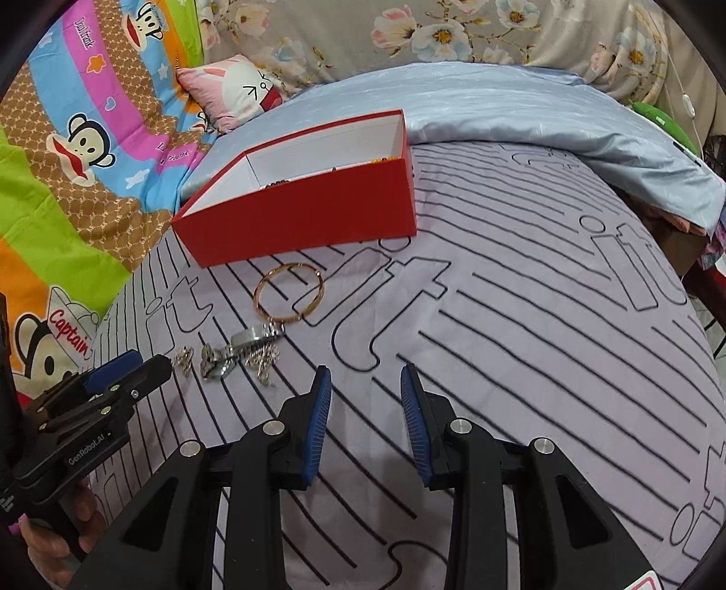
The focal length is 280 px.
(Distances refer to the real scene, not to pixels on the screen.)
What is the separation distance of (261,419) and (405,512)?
3.74 inches

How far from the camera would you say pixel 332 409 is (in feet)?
0.468

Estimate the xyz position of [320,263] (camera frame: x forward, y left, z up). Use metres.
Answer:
(0.219, 0.035, 0.033)

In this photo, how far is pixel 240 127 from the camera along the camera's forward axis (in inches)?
29.17

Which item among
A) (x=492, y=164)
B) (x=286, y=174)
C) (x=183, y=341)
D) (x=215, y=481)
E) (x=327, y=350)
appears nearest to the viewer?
(x=215, y=481)

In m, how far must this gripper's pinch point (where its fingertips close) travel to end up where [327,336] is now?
0.054

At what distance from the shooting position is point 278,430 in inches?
2.95

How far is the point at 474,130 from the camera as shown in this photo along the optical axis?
11.93 inches

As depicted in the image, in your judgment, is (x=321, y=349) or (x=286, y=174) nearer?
(x=321, y=349)

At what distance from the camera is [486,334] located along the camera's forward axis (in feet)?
0.481

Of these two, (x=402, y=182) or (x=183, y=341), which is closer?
(x=402, y=182)

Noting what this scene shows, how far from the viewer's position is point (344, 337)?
6.72 inches

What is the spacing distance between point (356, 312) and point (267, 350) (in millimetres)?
64

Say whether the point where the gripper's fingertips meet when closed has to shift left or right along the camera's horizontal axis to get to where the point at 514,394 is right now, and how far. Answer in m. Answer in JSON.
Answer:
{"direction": "right", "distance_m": 0.073}

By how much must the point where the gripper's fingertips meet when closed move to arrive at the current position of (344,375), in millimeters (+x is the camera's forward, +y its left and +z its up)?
(25, 12, -3)

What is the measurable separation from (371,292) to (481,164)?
0.700 ft

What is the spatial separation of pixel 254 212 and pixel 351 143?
0.188 metres

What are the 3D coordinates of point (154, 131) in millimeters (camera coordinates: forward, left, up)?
(503, 586, 484)

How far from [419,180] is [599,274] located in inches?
7.75

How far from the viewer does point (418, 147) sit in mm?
332

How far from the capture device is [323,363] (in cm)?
16.2

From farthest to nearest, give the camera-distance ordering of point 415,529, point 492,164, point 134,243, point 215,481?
1. point 134,243
2. point 492,164
3. point 415,529
4. point 215,481

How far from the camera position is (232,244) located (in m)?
0.237

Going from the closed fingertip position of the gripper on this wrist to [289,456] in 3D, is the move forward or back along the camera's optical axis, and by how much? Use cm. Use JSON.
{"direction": "back", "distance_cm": 6.0}

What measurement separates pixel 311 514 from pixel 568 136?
1.599 feet

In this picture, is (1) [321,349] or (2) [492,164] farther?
(2) [492,164]

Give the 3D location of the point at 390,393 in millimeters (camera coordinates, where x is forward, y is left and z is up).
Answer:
(141, -14, -46)
